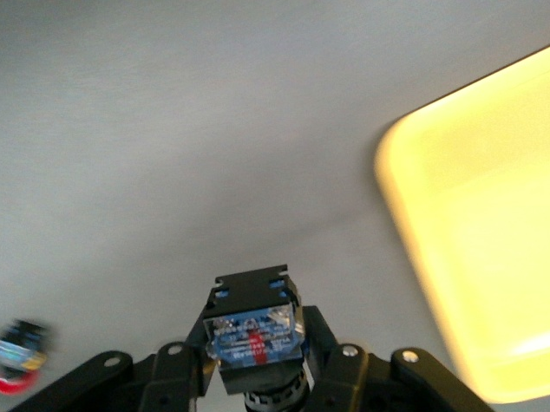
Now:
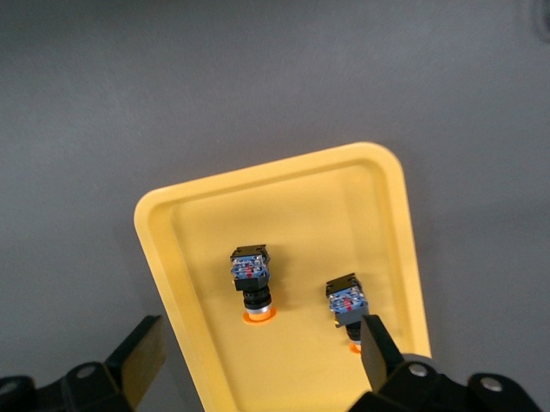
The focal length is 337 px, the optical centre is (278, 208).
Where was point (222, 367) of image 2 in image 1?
[466, 323]
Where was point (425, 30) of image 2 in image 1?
out of view
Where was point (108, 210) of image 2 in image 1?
[307, 167]
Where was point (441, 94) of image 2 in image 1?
out of view
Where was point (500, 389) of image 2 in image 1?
on the gripper
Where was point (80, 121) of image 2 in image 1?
[256, 46]
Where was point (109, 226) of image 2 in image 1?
[310, 188]
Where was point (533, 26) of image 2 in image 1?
out of view
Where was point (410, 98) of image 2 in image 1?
out of view
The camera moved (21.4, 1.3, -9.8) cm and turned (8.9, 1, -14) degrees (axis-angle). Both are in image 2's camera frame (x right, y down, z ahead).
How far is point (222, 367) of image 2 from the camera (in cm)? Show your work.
In image 1: (466, 323)
Lens distortion: small
Corrected for the turn = (466, 323) rotated by (-8.9, -1, 14) degrees = (431, 429)
Parallax in x = 431 - 222 = 209 px
Pixels from centre = 431 - 278 = 153 px
Depth = (focal length * move right - pixels from centre * move ahead) / parallax = (337 * 21.4 - 153 * (-9.8)) / 209 = (7211.8 - (-1499.4)) / 209 = 8711.2 / 209 = 41.7 cm
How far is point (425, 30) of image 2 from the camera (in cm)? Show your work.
In image 1: out of view, so can't triangulate
Depth ≈ 28.9 cm
